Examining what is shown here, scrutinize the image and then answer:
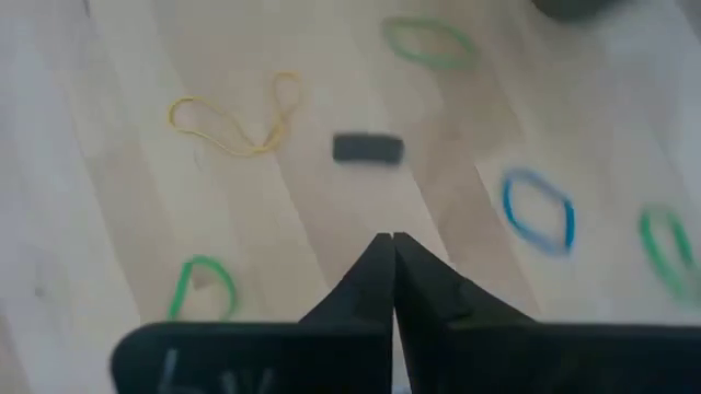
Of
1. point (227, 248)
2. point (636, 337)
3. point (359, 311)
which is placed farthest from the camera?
point (227, 248)

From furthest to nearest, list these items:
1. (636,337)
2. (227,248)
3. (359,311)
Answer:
(227,248) > (359,311) > (636,337)

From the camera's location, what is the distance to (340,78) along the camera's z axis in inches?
11.22

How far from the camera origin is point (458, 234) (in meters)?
0.272

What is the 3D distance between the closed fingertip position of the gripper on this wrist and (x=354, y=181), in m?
0.170

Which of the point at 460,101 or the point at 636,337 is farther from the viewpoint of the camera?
the point at 460,101

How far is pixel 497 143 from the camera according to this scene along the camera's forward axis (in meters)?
0.279

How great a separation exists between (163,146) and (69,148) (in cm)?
7.5

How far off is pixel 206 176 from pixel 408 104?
167 millimetres

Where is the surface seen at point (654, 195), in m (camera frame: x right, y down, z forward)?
(0.236, 0.000, 0.275)

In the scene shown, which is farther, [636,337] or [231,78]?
[231,78]

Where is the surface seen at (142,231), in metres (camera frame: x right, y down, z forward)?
(-0.159, 0.028, 0.272)

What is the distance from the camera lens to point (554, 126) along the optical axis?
11.06 inches

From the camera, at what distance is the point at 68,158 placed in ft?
0.912

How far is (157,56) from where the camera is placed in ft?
0.941

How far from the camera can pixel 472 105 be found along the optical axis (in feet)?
0.927

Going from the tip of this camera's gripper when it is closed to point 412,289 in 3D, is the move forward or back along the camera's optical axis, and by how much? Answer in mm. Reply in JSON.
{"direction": "back", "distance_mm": 34}

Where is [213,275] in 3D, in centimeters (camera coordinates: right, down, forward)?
(-10.4, 6.0, 26.9)

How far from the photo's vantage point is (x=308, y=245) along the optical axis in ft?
0.891

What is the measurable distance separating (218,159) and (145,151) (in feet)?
0.192

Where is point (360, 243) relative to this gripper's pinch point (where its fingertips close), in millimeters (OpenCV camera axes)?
(-3, 18, 163)

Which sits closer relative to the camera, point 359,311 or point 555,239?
point 359,311

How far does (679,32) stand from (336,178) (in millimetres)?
302

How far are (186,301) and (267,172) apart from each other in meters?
0.114

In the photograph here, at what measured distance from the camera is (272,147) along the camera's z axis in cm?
27.9

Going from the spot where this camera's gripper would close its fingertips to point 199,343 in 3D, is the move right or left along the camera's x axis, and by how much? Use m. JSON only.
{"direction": "left", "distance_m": 0.026}

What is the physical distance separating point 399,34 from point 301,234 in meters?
0.178
